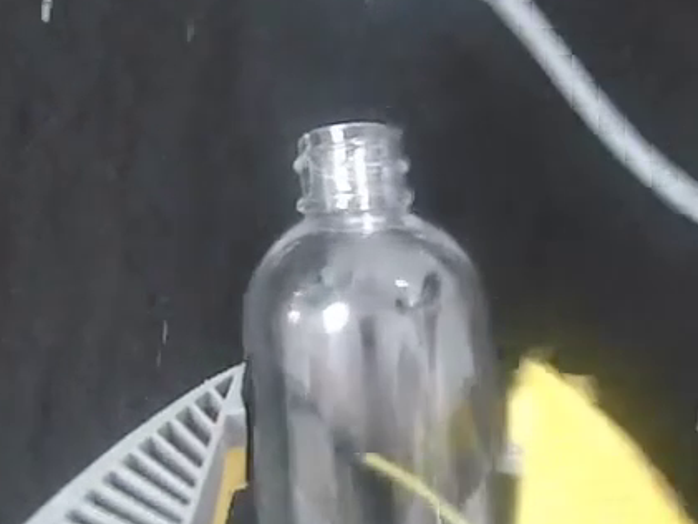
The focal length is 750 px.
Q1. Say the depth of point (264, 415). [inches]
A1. 4.8 in

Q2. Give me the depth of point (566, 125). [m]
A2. 0.157 m

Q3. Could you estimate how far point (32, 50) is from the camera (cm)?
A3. 14.7 cm

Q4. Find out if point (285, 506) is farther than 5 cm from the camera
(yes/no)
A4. Yes

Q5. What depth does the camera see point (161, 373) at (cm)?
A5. 14.5 cm

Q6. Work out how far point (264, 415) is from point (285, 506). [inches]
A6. 0.6 in

